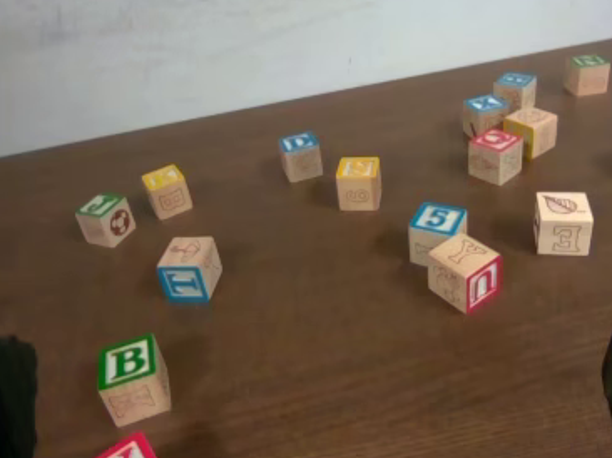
How far does the blue-sided cube at x=438, y=221 sit from the gripper fingertips?
(A) 185 mm (B) 269 mm (C) 390 mm (D) 128 mm
(B) 269 mm
Sideways, where's the yellow-faced wooden cube at x=360, y=167 compared to the fingertips?
(A) right 43 mm (B) left 43 mm
(A) right 43 mm
how far forward must the claw go to be level with the yellow-faced wooden cube at x=360, y=167
(A) 306 mm (B) 194 mm
(A) 306 mm
